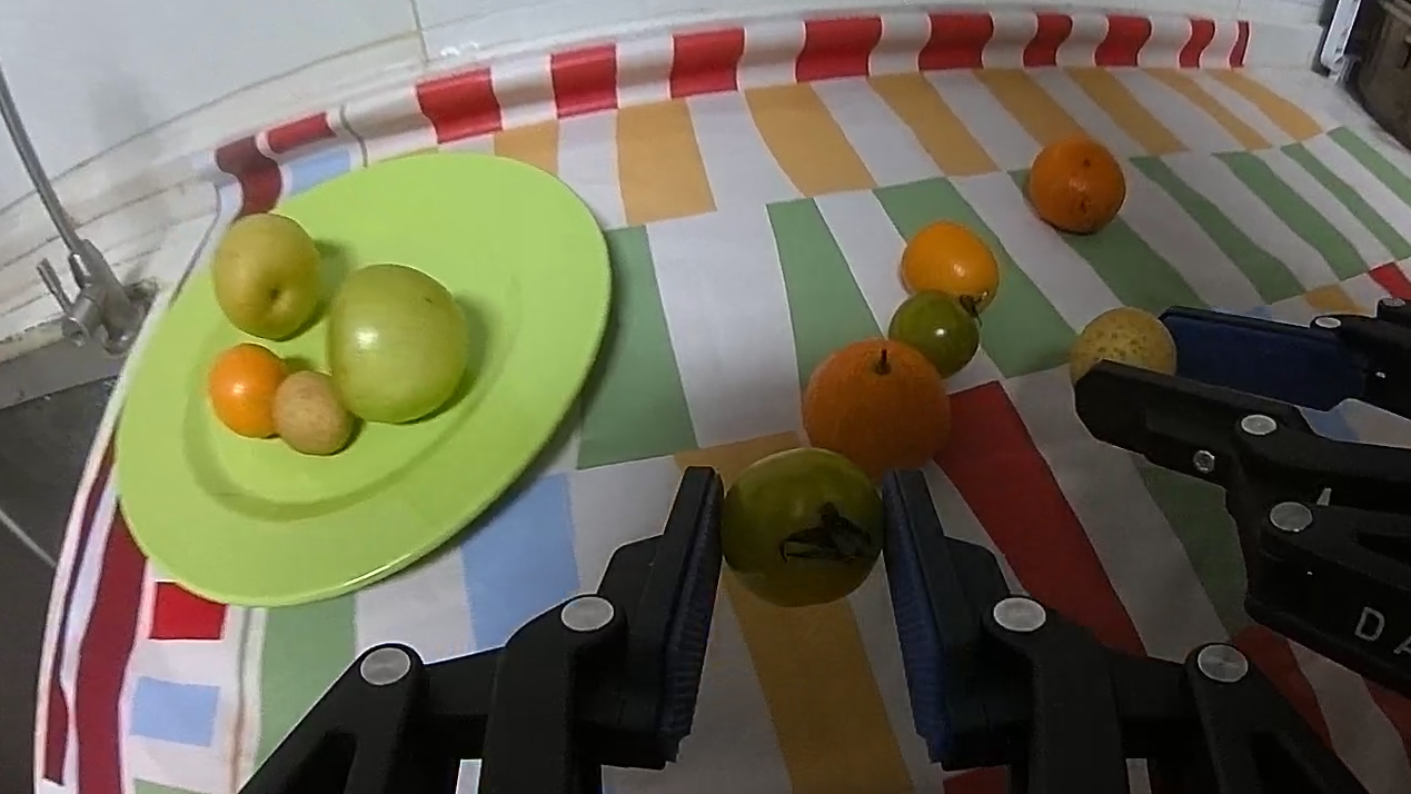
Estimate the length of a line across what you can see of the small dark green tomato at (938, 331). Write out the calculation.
Real size ≈ 2.8 cm
Endpoints: (902, 305), (973, 356)
Apparent size = √((973 − 902)² + (356 − 305)²) = 87 px
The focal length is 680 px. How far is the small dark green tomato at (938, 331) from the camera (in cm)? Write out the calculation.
Depth = focal length × real size ÷ apparent size = 680 × 2.8 ÷ 87 = 21.9 cm
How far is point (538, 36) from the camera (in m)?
0.329
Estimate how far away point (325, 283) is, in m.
0.241
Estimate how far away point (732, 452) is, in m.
0.199
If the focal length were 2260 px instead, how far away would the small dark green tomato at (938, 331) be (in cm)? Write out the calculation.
Depth = focal length × real size ÷ apparent size = 2260 × 2.8 ÷ 87 = 72.7 cm
